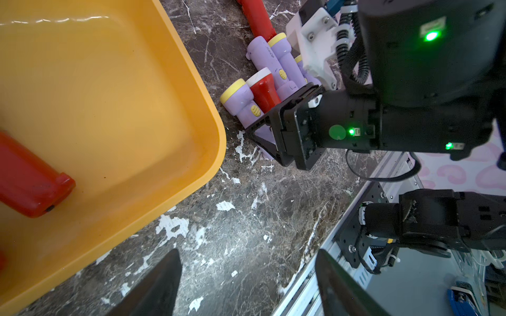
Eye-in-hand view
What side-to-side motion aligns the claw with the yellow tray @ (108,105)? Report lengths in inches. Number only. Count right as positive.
-6.3

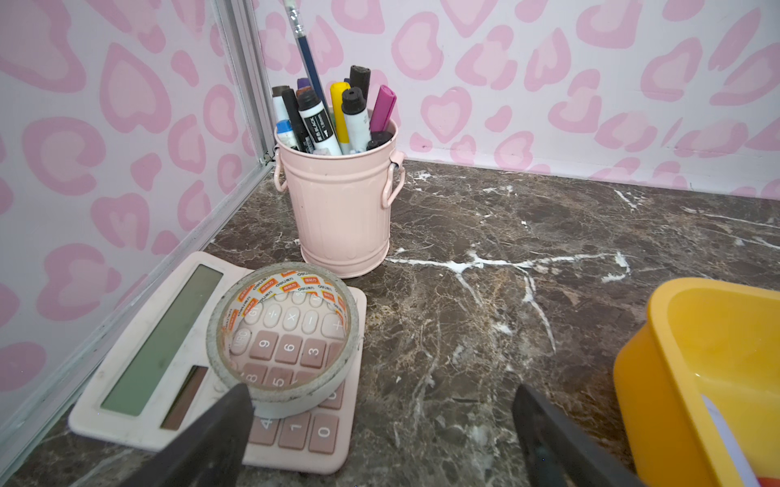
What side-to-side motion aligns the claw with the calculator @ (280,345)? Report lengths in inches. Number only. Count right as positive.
-2.7

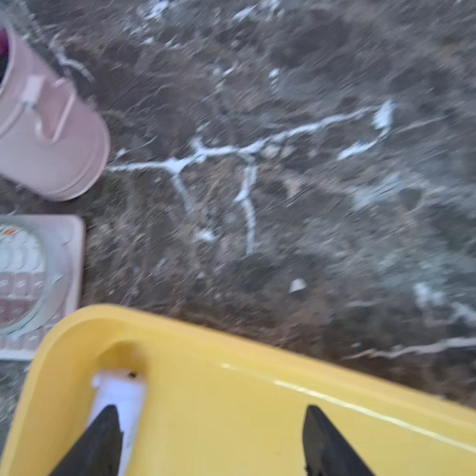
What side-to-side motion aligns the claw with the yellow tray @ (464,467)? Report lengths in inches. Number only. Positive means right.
6.2

